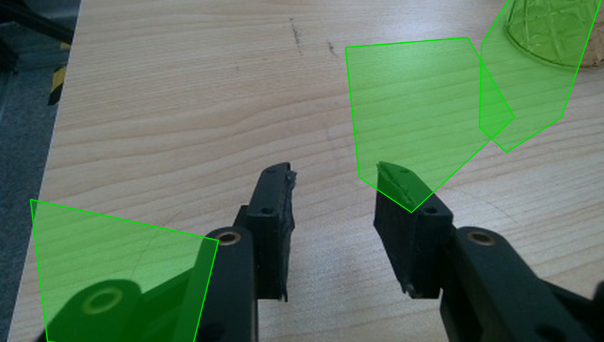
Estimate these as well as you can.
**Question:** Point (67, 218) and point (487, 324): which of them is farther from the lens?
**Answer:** point (67, 218)

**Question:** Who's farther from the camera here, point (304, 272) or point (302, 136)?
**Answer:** point (302, 136)

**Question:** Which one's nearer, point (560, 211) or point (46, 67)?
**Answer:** point (560, 211)

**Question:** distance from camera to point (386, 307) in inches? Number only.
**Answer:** 5.0

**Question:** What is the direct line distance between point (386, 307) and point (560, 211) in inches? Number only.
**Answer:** 3.9

